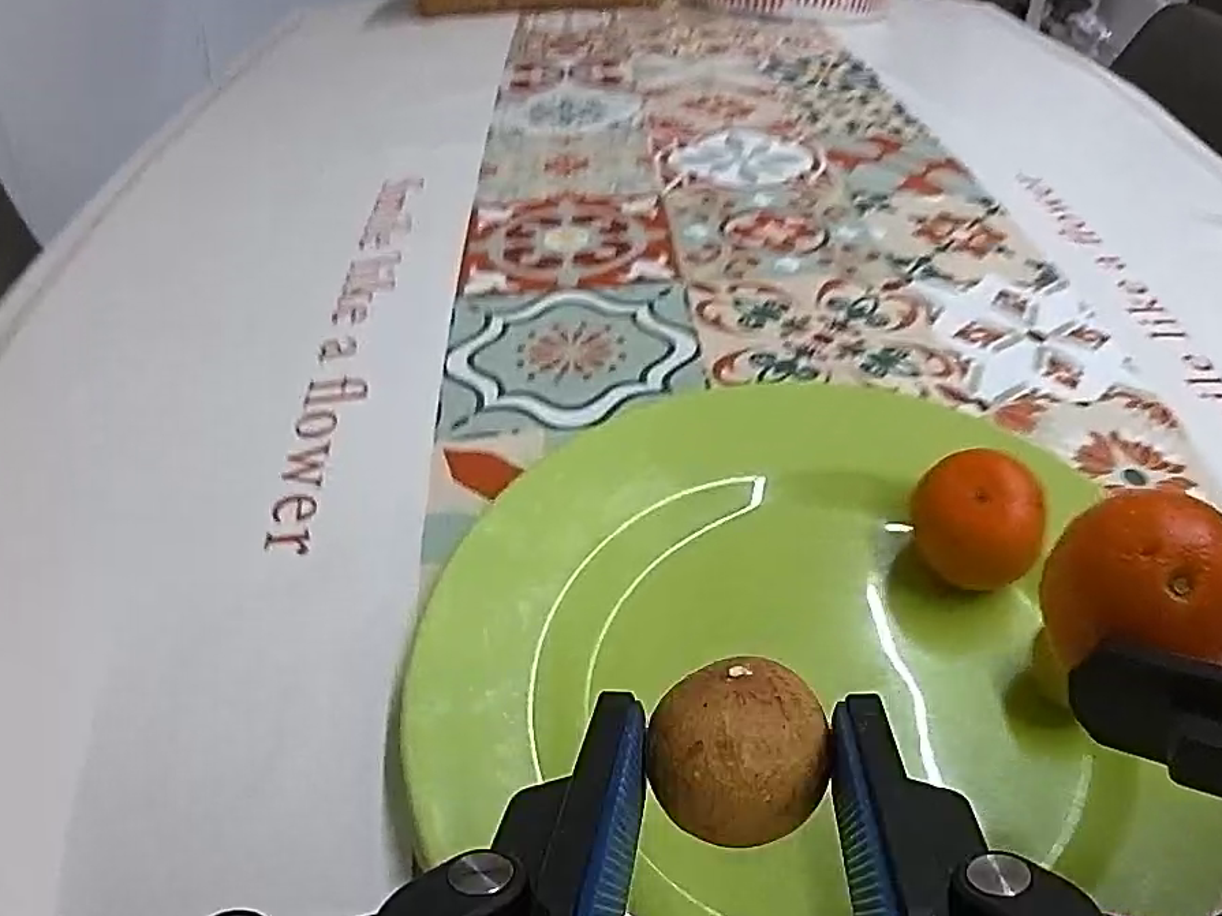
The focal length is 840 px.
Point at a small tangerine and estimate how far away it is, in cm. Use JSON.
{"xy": [976, 520], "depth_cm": 22.2}
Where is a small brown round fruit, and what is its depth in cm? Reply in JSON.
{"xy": [737, 769], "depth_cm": 10.9}
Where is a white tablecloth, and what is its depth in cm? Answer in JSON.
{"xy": [134, 425], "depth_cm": 27.4}
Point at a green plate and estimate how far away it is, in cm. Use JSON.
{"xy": [748, 561], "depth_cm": 24.1}
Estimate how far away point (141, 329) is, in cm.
31.9
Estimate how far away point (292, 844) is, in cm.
17.5
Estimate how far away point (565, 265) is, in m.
0.363
